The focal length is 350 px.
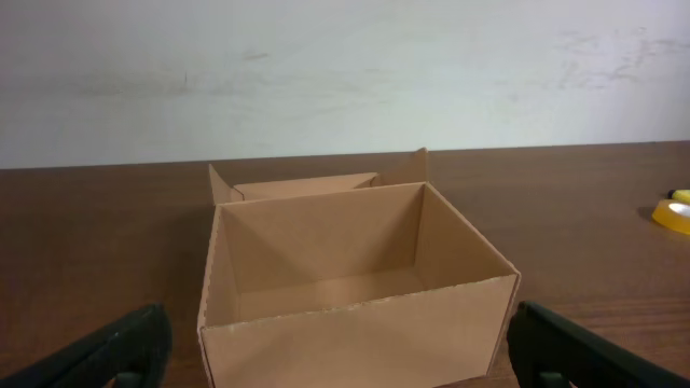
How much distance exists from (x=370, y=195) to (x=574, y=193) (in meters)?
0.382

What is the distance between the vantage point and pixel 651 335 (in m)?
0.302

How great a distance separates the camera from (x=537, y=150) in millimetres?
669

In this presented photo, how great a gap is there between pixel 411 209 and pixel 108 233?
364 mm

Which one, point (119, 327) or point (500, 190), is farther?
point (500, 190)

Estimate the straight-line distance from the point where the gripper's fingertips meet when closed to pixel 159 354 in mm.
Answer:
48

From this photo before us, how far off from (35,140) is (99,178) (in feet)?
0.425

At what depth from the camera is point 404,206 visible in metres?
0.334

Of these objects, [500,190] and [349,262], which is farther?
[500,190]

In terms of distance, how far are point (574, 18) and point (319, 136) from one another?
46.8 cm

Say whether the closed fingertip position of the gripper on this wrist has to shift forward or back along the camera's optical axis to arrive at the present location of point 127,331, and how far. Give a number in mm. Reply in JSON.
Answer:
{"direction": "back", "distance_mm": 19}

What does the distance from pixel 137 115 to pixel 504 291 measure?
1.919 feet

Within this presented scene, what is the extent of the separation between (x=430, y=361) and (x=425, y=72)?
1.563 ft

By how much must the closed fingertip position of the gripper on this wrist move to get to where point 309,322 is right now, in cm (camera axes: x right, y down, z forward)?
(-2.0, 4.1, 10.8)

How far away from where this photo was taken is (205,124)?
58.2 centimetres

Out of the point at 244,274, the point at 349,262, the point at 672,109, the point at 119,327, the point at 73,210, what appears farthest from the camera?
the point at 672,109

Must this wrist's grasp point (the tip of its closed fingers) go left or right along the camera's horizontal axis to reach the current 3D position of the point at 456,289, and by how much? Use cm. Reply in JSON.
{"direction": "right", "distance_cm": 6.9}

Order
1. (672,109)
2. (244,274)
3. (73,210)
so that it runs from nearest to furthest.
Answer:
1. (244,274)
2. (73,210)
3. (672,109)

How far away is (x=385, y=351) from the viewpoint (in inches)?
9.01

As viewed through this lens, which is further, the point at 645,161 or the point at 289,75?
the point at 645,161

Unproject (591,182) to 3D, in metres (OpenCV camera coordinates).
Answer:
(0.392, -0.020, 0.554)

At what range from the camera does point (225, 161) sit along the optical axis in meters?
0.610

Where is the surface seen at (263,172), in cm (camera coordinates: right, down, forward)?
(-13.4, -3.6, 57.0)

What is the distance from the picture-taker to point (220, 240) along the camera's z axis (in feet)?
0.888

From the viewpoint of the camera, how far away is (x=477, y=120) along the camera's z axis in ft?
2.109

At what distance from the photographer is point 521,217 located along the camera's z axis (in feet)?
1.528

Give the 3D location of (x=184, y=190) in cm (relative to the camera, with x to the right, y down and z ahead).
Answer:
(-23.8, -0.7, 51.6)
